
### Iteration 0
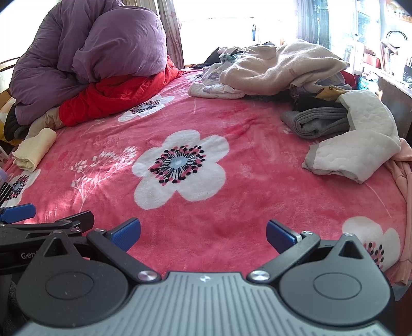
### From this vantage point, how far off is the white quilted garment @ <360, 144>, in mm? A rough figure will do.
It's roughly 296mm from the lens.


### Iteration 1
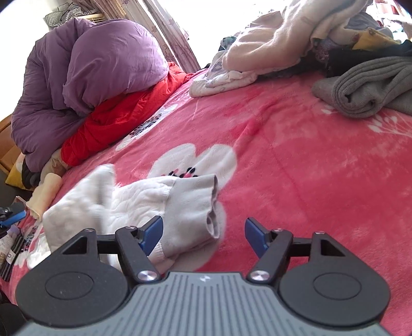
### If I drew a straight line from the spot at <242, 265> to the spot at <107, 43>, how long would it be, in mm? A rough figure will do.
That's roughly 748mm.

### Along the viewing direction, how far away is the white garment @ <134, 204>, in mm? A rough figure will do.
Roughly 213mm.


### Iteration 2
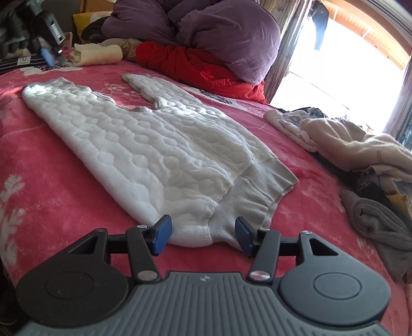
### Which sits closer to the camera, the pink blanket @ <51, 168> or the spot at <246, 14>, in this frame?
It looks like the pink blanket @ <51, 168> is nearer.


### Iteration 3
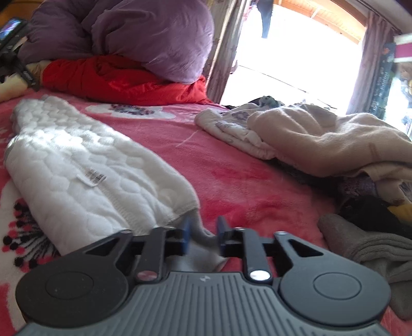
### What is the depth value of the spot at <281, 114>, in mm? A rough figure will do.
It's roughly 368mm from the lens.

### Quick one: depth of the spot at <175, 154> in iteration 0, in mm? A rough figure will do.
Close to 436mm.


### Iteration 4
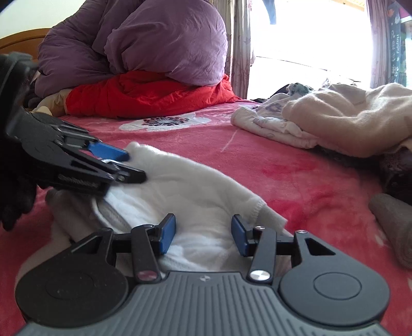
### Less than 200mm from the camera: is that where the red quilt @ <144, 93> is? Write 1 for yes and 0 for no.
0

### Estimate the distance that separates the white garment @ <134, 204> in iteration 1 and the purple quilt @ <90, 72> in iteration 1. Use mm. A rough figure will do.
Close to 571mm.

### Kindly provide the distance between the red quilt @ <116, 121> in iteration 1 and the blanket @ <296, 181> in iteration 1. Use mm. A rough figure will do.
Straight line: 600mm.

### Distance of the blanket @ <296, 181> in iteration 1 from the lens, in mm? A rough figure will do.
Somewhere near 185mm.

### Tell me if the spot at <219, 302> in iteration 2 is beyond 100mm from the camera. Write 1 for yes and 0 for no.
0

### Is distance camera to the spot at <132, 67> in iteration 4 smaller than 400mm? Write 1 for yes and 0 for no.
0

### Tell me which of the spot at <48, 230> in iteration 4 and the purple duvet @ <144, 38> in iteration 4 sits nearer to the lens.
Going with the spot at <48, 230> in iteration 4.

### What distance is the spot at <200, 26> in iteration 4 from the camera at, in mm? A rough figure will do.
Approximately 481mm.

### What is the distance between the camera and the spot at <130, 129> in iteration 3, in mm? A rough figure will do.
338mm.

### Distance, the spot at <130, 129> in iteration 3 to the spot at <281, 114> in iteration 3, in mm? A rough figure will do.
It comes to 307mm.

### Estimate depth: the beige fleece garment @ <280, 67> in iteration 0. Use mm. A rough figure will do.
The camera is 466mm from the beige fleece garment @ <280, 67> in iteration 0.

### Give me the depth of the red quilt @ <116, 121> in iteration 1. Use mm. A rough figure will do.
Close to 593mm.

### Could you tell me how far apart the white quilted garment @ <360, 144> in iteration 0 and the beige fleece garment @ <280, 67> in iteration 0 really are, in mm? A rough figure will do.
About 320mm.

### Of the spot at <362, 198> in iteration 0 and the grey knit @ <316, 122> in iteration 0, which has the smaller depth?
The spot at <362, 198> in iteration 0 is closer.

